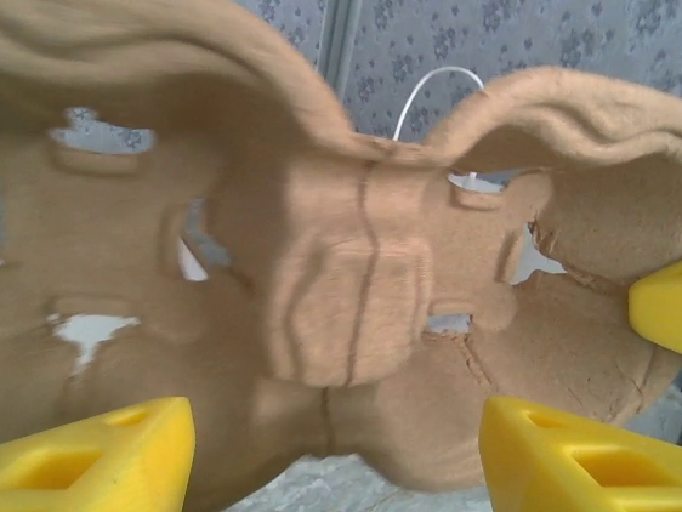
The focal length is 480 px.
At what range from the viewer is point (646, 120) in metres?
0.106

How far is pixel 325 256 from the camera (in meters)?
0.089

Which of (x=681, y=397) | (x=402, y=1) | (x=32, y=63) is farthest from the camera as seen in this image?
(x=402, y=1)

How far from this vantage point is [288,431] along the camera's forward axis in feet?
0.350

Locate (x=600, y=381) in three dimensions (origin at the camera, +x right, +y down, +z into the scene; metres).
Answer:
(0.076, 0.037, 0.142)

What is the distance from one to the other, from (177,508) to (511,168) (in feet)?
0.346

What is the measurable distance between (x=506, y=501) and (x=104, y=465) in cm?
6.5

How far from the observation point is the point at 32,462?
0.223 ft

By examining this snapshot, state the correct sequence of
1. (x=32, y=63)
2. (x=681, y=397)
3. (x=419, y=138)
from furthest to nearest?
(x=419, y=138) > (x=681, y=397) > (x=32, y=63)

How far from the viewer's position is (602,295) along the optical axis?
148 millimetres

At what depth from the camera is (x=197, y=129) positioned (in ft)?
0.340

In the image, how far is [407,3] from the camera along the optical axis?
69.9 centimetres

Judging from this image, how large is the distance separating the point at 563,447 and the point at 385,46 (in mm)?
782

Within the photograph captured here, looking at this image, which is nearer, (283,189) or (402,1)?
(283,189)

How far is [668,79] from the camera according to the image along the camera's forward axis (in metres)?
0.530

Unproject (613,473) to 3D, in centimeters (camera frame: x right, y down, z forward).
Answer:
(4.1, 3.3, 7.3)

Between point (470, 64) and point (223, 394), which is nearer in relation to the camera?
point (223, 394)

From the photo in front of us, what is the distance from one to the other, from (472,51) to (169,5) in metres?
0.684

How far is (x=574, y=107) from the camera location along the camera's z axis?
0.096m

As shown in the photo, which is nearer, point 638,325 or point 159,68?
point 159,68

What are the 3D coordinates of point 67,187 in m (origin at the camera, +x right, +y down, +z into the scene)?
(-0.065, -0.016, 0.110)

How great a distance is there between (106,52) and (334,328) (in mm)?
62

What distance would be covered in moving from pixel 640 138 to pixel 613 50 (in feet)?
1.806
